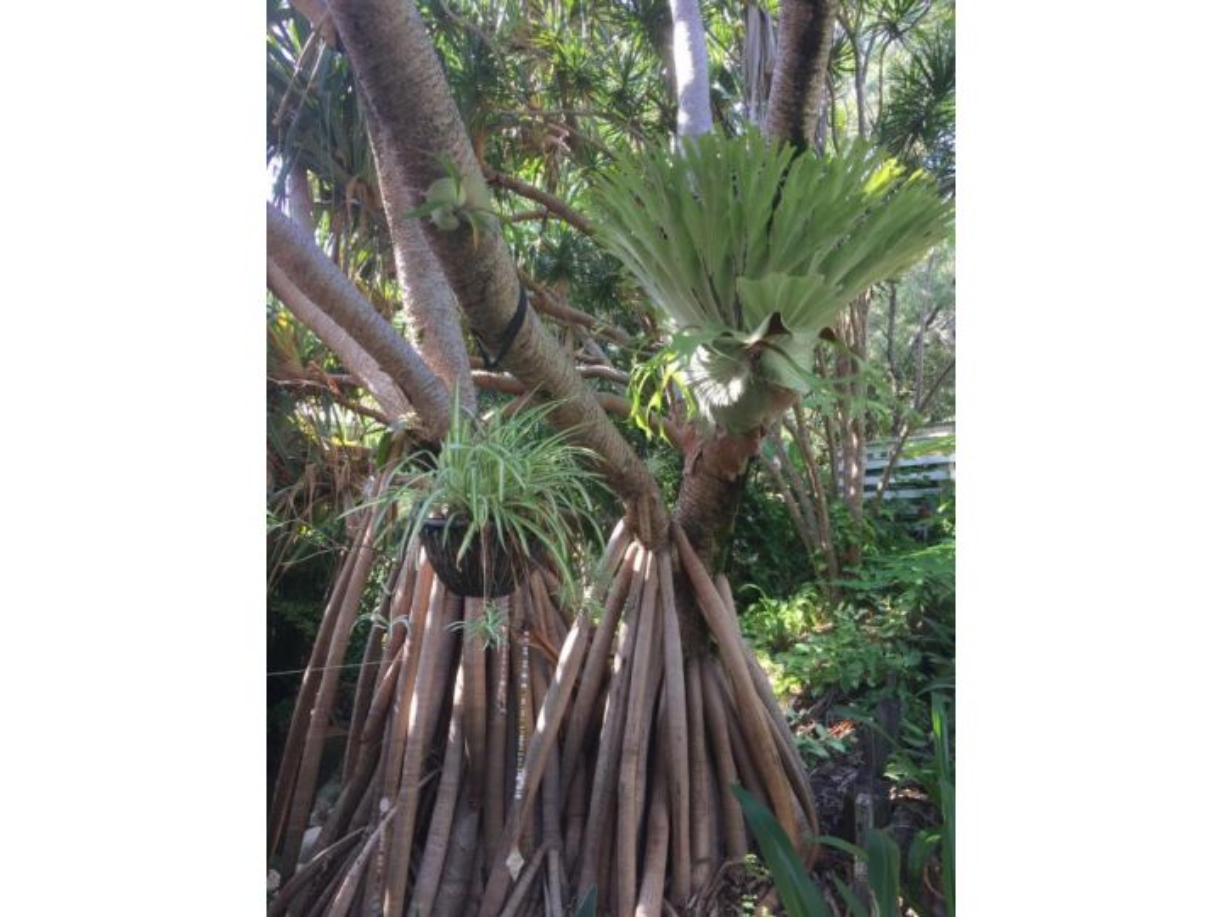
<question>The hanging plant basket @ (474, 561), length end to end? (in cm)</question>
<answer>~30.2 centimeters</answer>
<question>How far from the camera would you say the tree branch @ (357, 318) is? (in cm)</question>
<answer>~287.8 centimeters</answer>
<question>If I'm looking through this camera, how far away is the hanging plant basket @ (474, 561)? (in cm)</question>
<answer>~280.2 centimeters</answer>
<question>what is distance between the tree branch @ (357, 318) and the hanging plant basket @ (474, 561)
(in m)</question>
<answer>~0.752 meters</answer>
